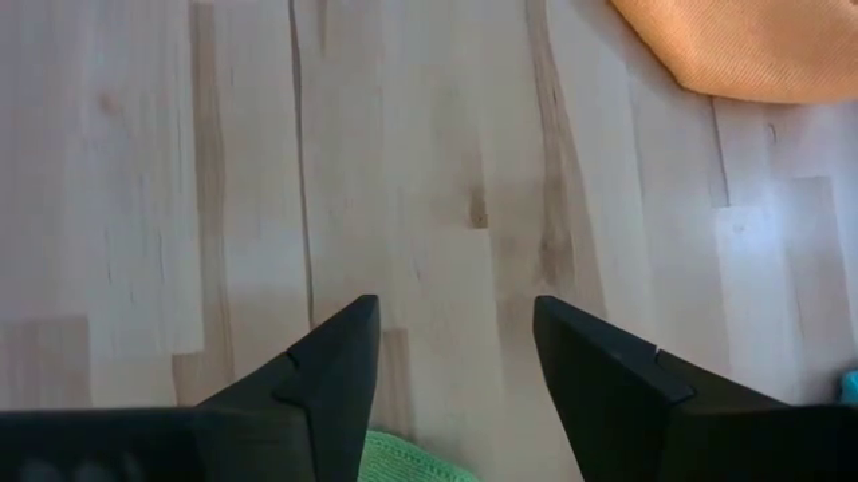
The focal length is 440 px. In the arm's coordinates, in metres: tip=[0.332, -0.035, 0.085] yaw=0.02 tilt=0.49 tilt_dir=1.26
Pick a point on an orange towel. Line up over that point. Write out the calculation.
Orange towel: at (767, 51)
Spot straight below the gripper: (415, 301)
Gap right in the picture ≈ 0.191 m
Gap up in the picture ≈ 0.133 m
Picture right, in the arm's axes = (cos(yaw), sin(yaw)) = (cos(0.02), sin(0.02)) = (1.000, 0.020)
Picture up, in the arm's axes = (-sin(yaw), cos(yaw)) = (-0.020, 1.000)
Move = gap right × picture right + gap up × picture up = 0.191 × (1.000, 0.020) + 0.133 × (-0.020, 1.000) = (0.188, 0.137) m
New position = tip + move = (0.332, -0.035) + (0.188, 0.137) = (0.520, 0.102) m
Length of the move = √(0.188² + 0.137²) = 0.233 m
Lined up to begin with (within 0.02 m)? 0.233 ≥ 0.02, so no
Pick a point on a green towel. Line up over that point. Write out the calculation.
Green towel: at (394, 462)
Spot straight below the gripper: (415, 301)
Gap right in the picture ≈ -0.009 m
Gap up in the picture ≈ -0.068 m
Picture right, in the arm's axes = (cos(yaw), sin(yaw)) = (cos(0.02), sin(0.02)) = (1.000, 0.020)
Picture up, in the arm's axes = (-sin(yaw), cos(yaw)) = (-0.020, 1.000)
Move = gap right × picture right + gap up × picture up = -0.009 × (1.000, 0.020) + (-0.068) × (-0.020, 1.000) = (-0.008, -0.068) m
New position = tip + move = (0.332, -0.035) + (-0.008, -0.068) = (0.324, -0.103) m
Length of the move = √((-0.008)² + (-0.068)²) = 0.068 m
Lined up to begin with (within 0.02 m)? 0.068 ≥ 0.02, so no
